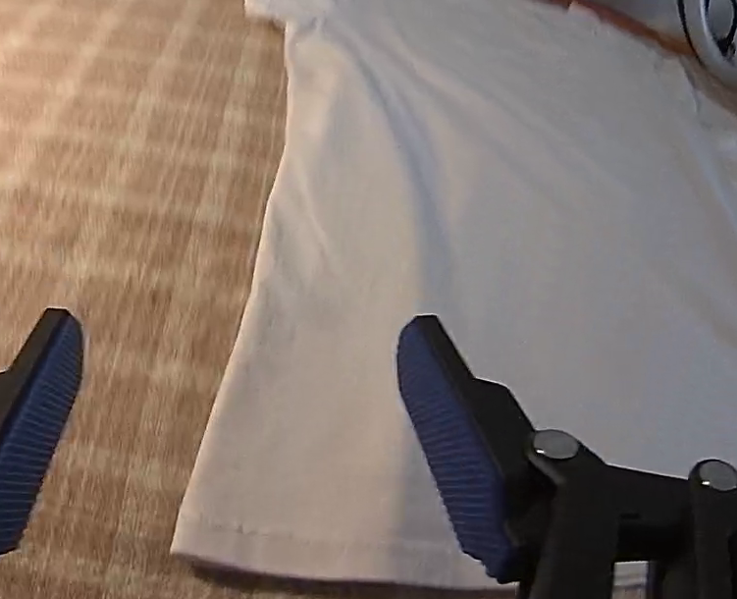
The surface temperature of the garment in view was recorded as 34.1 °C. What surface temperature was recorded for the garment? The recorded surface temperature of the garment was 34.1 °C.
Which has the larger depth value, the point at (385, 387) or the white T-shirt at (508, 217)? white T-shirt at (508, 217)
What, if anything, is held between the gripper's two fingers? Nothing; the gripper is open
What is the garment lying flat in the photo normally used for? Being worn on the upper body
Range to the point at (294, 372)? (Unit: centimetres) Leave out the unit. 22.9
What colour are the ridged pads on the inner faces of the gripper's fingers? Dark blue
